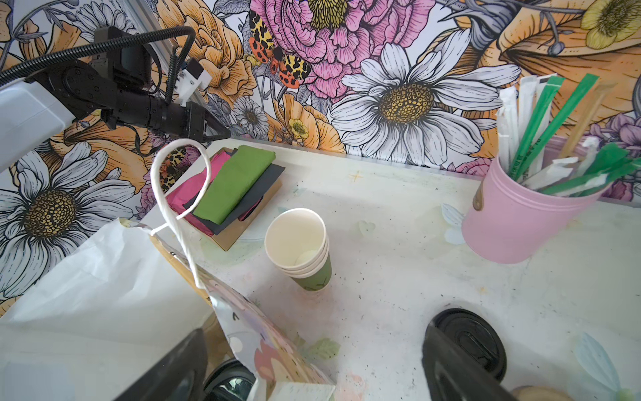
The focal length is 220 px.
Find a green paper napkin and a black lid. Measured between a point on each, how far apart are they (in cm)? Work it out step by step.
Green paper napkin: pixel (250, 160), depth ≈ 55.2 cm
Black lid: pixel (464, 326), depth ≈ 29.8 cm
Difference across the image ≈ 44.1 cm
Depth difference = 55.2 - 29.8 = 25.4 cm
Total distance = sqrt(difference across the image^2 + depth difference^2) = sqrt(44.1^2 + 25.4^2) = 50.9 cm
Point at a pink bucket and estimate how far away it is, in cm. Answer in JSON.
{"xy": [515, 218], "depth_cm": 29.1}
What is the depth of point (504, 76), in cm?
34.3
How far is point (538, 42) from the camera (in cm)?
30.2
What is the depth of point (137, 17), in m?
0.551
